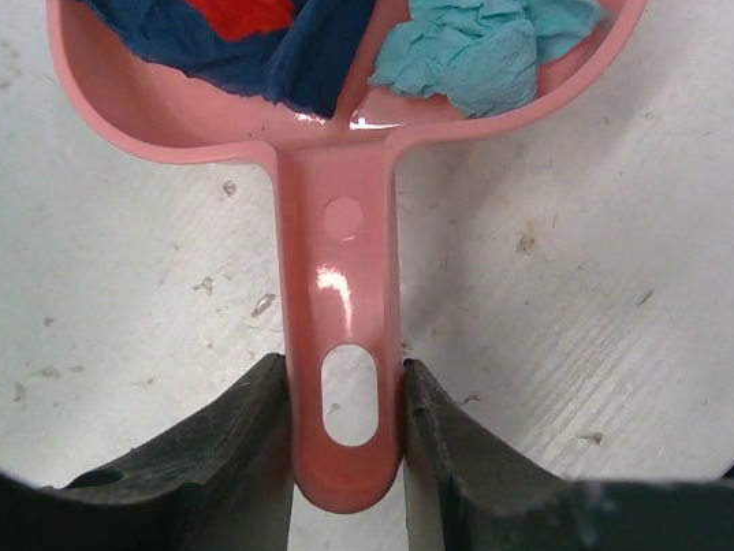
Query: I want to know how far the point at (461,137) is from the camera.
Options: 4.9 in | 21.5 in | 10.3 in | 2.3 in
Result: 4.9 in
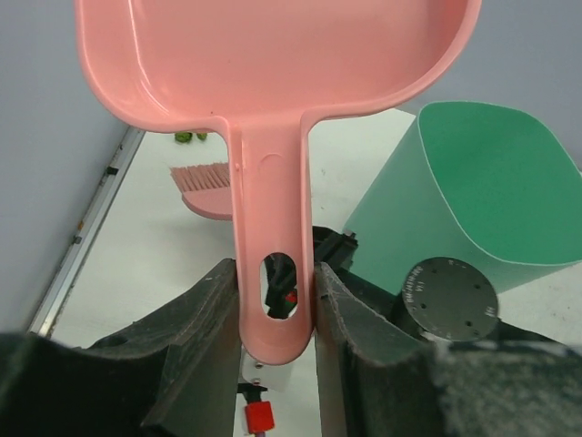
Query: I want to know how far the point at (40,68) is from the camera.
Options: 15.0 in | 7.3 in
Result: 15.0 in
